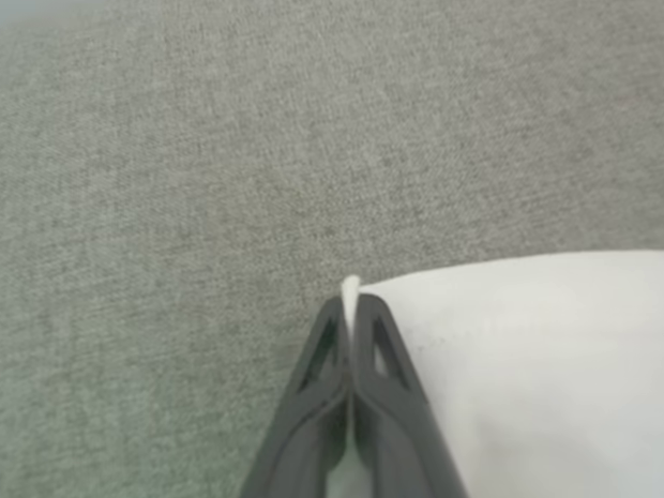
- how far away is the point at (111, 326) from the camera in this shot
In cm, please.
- It's about 9 centimeters away.
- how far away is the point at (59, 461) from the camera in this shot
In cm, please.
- It's about 8 centimeters away.
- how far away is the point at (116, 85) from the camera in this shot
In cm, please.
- It's about 12 centimeters away.
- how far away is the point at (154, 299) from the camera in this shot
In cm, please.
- It's about 10 centimeters away.
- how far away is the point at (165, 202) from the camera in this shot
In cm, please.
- It's about 10 centimeters away.
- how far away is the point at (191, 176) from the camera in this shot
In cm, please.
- It's about 11 centimeters away.
